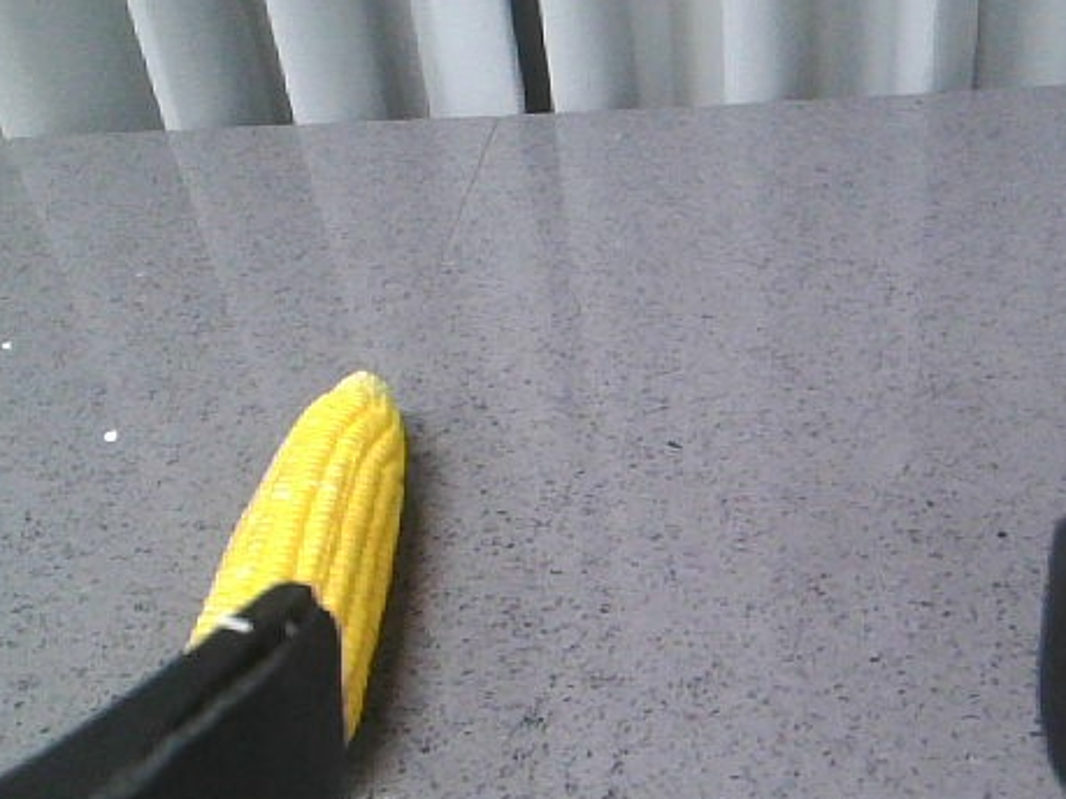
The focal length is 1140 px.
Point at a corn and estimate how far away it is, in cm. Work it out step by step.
Position in the image: (319, 526)
Edges: (247, 509), (391, 568)
Span in the image = √((391 − 247)² + (568 − 509)²) = 156 px
True span ≈ 4.7 cm
Distance from the camera = focal length × true span / span in the image = 1140 × 4.7 / 156 = 34.3 cm
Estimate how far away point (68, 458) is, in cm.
45.8
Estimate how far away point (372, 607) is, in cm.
34.6
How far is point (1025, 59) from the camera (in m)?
0.756
